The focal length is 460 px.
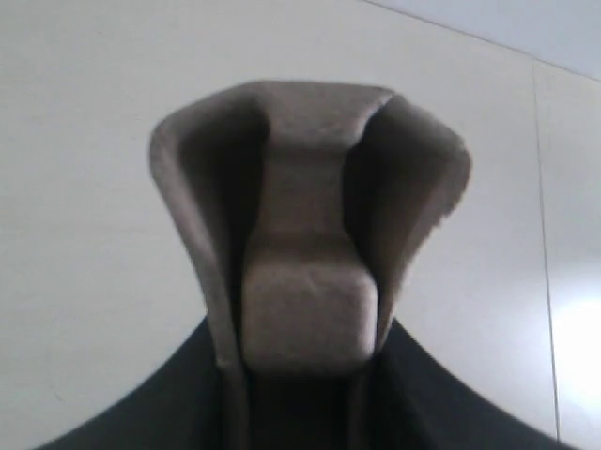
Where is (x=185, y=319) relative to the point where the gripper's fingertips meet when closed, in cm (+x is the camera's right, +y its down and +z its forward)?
(-8.0, 4.8, 20.8)

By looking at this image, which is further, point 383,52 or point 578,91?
point 578,91

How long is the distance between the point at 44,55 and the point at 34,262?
137mm

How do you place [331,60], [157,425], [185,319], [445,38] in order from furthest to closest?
1. [445,38]
2. [331,60]
3. [185,319]
4. [157,425]

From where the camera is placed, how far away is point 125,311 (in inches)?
12.30

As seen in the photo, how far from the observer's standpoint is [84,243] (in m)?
0.307

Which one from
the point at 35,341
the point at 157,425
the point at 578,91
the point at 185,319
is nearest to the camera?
the point at 157,425

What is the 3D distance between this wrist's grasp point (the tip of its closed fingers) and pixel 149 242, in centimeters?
23.0

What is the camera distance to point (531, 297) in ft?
1.567

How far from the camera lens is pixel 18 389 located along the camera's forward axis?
0.923ft

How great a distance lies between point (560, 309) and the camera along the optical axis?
491 millimetres

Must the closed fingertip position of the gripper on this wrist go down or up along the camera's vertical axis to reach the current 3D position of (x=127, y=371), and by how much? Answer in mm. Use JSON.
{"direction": "down", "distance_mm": 77}

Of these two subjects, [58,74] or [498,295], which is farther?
[498,295]

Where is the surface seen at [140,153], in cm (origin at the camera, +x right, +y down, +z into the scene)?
(-11.3, -3.8, 33.1)

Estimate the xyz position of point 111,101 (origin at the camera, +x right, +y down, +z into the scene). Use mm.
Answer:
(-132, -74, 326)

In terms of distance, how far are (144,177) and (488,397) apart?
364mm

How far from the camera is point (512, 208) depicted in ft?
1.594

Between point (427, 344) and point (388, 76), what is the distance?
0.250 meters

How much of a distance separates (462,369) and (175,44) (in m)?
0.372

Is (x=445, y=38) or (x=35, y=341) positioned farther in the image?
(x=445, y=38)

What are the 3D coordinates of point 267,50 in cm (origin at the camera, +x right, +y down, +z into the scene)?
(-2.7, -13.0, 38.6)

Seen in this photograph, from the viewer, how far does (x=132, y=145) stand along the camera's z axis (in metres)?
0.329

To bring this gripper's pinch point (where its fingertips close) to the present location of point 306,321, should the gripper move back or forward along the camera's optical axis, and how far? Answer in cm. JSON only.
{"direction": "back", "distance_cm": 4.3}

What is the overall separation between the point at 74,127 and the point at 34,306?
119mm

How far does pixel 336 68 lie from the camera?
0.415 m

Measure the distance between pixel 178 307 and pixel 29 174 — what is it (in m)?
0.130

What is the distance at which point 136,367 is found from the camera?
0.311 m
